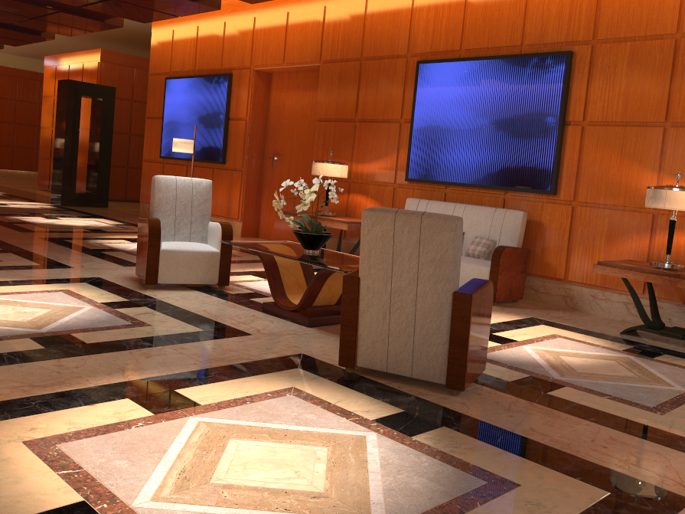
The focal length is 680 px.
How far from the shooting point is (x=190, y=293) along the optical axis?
584 cm

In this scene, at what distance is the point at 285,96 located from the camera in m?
10.5

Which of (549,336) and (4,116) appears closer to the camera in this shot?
(549,336)

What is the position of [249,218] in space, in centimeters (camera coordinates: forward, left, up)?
(1085, 149, 61)

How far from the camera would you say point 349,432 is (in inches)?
118

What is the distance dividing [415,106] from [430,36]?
85 centimetres

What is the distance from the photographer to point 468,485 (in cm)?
258

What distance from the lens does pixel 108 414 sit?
9.70 feet

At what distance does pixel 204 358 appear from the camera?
154 inches

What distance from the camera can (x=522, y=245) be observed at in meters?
7.18

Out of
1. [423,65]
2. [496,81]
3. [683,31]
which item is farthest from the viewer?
[423,65]

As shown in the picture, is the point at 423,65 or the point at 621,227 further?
the point at 423,65

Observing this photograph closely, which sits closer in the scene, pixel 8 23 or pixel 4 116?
pixel 8 23

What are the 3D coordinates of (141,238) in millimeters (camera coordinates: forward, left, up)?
(6021, 1767, 164)

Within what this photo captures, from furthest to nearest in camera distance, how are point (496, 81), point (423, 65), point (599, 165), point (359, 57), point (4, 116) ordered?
point (4, 116)
point (359, 57)
point (423, 65)
point (496, 81)
point (599, 165)

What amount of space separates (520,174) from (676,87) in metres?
1.72

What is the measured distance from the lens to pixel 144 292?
5690 millimetres

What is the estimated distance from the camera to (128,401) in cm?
313

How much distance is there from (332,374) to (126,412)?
3.98ft

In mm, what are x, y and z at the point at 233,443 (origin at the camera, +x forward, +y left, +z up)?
(2767, 439, -749)

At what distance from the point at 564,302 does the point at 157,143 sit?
838 centimetres

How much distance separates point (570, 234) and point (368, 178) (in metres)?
2.87

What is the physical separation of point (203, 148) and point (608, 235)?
708 cm
